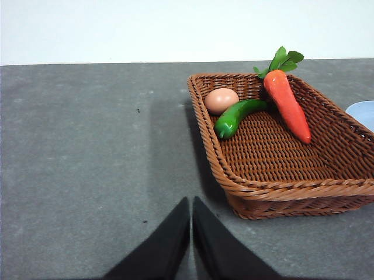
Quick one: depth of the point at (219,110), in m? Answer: About 0.422 m.
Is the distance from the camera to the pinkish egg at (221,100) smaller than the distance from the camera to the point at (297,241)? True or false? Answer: False
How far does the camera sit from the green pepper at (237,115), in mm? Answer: Close to 383 mm.
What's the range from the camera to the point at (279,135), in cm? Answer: It's about 39.5 cm away.
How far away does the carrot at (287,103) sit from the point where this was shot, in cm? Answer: I'd estimate 40.3 cm.
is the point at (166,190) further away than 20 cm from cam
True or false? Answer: True
